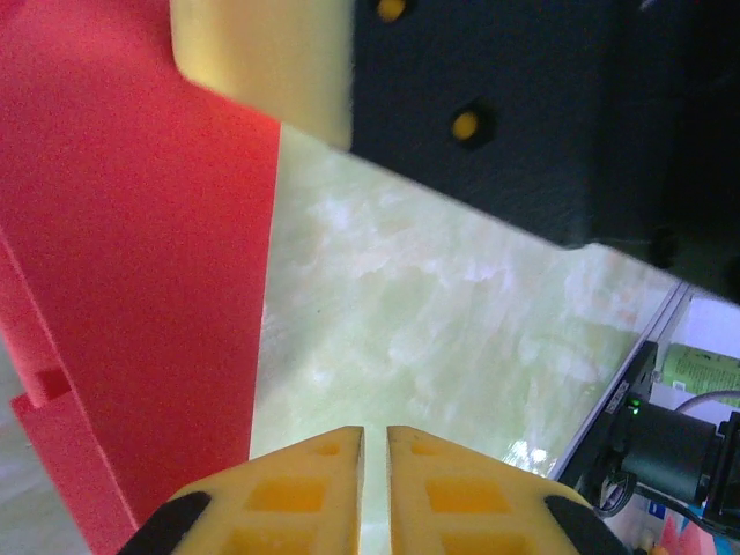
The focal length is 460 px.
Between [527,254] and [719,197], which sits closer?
[719,197]

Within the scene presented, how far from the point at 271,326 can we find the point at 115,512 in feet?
0.15

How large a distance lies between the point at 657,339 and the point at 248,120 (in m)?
0.49

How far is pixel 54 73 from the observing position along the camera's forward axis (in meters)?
0.06

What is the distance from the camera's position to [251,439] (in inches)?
4.12

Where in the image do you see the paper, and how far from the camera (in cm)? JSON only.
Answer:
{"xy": [139, 288], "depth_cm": 7.7}

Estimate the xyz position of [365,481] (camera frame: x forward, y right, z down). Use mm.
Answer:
(140, -1, 63)

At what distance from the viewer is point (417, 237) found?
13.5 centimetres

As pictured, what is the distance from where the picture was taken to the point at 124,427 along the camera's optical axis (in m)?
0.08

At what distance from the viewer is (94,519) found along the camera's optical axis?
0.08m

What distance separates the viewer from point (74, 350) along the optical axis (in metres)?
0.07

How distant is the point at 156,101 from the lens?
0.07 m

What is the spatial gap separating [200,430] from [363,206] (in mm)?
64

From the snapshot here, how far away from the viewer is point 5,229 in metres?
0.06

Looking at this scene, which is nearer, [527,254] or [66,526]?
[66,526]

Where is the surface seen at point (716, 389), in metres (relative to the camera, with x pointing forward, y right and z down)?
(0.466, 0.359, 0.116)

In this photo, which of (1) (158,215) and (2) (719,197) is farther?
(1) (158,215)

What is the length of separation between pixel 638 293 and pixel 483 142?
37.3 centimetres
